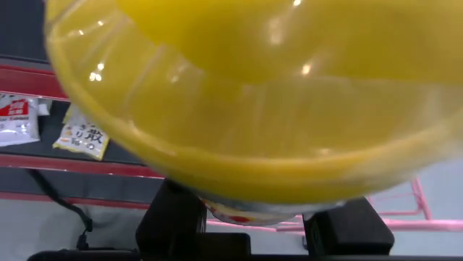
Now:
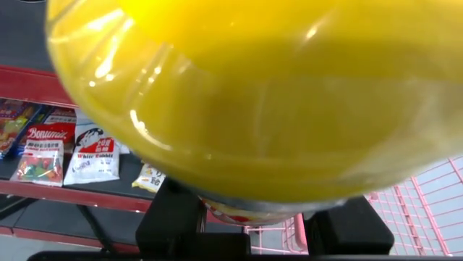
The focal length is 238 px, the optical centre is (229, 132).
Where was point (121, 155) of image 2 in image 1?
[39, 117]
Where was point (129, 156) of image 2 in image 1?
[49, 117]
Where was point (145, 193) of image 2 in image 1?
[66, 154]
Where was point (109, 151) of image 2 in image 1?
[24, 113]
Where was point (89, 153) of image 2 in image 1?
[2, 116]
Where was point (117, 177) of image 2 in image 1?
[37, 139]
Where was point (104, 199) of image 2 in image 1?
[26, 160]
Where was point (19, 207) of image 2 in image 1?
out of view
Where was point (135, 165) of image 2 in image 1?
[55, 126]
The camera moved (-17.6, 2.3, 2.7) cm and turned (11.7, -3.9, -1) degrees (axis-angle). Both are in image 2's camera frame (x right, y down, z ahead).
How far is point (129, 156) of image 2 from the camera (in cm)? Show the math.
In image 1: (49, 117)
Lens distortion: small
With the camera's turn undone = (49, 117) rotated by (-11.7, 3.9, 1) degrees = (72, 163)
Shift in x = 72 − 129 = -57 px
Pixels from centre = 72 − 229 = -157 px
Depth = (focal length × move right − pixels from centre × move ahead) ÷ shift = (238 × (-17.6) − (-157) × 2.7) ÷ (-57) = (-4188.8 − (-423.9)) ÷ (-57) = -3764.9 ÷ (-57) = 66.1 cm
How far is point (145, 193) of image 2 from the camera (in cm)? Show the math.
In image 1: (66, 154)
Lens distortion: small
With the camera's turn undone = (66, 154) rotated by (-11.7, 3.9, 1) degrees = (82, 200)
Shift in x = 82 − 145 = -63 px
Pixels from centre = 82 − 229 = -147 px
Depth = (focal length × move right − pixels from centre × move ahead) ÷ shift = (238 × (-17.6) − (-147) × 2.7) ÷ (-63) = (-4188.8 − (-396.9)) ÷ (-63) = -3791.9 ÷ (-63) = 60.2 cm
